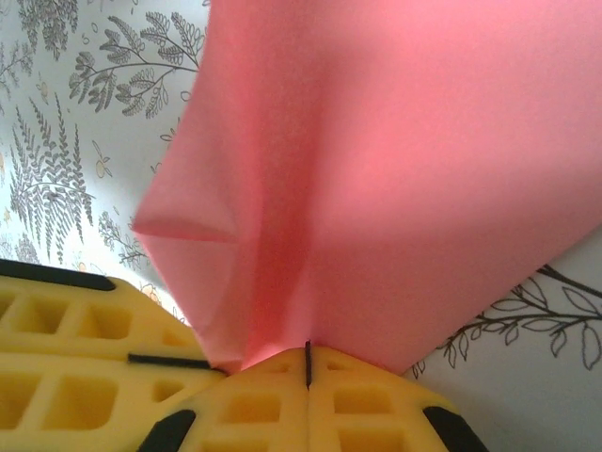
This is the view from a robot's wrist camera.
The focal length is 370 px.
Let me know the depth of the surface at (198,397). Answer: 6.6cm
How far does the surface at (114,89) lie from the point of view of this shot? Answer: 14.6cm
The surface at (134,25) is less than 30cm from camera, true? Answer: yes
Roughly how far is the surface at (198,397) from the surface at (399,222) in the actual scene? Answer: 5.0cm
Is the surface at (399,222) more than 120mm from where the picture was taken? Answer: no
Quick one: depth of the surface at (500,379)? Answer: 6.8cm
